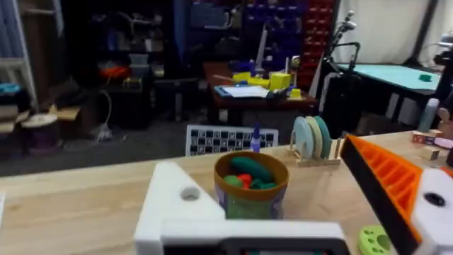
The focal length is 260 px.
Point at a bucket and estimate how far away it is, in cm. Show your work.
Position in the image: (248, 204)
Edge pixels: (215, 185), (287, 185)
Span in the image = 287 - 215 = 72 px
True span ≈ 12.4 cm
Depth = focal length · true span / span in the image = 260 · 12.4 / 72 = 44.8 cm
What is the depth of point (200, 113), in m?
3.794
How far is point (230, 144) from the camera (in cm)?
176.7
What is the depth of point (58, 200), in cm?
53.2
